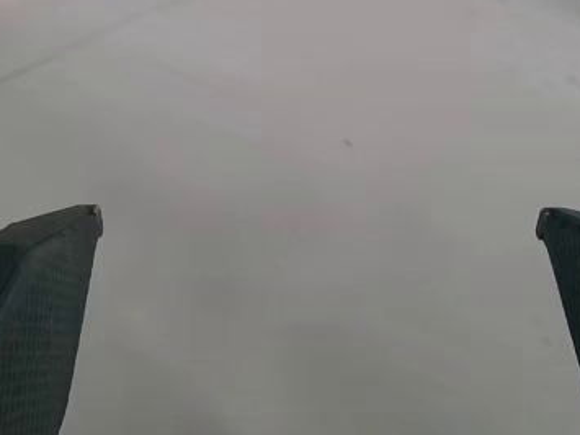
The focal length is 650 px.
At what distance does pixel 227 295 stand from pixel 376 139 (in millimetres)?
84

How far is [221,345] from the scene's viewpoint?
6.38 inches

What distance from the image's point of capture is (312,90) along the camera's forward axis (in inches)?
9.50

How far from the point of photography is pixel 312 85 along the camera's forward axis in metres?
0.244

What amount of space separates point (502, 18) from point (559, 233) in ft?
0.714

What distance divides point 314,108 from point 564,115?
0.311ft

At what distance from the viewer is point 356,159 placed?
217 mm

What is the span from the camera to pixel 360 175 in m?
0.211

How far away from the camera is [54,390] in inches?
3.20

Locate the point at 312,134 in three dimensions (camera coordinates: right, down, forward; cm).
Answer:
(0.8, -2.9, 22.4)

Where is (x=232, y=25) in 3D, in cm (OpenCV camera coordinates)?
(-2.4, -8.2, 27.0)

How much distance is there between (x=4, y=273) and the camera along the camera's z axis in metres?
0.070

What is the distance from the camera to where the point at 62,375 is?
0.279 ft

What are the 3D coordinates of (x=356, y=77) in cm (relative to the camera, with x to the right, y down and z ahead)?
(2.6, -5.4, 24.9)

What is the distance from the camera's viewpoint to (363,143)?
22.3 centimetres
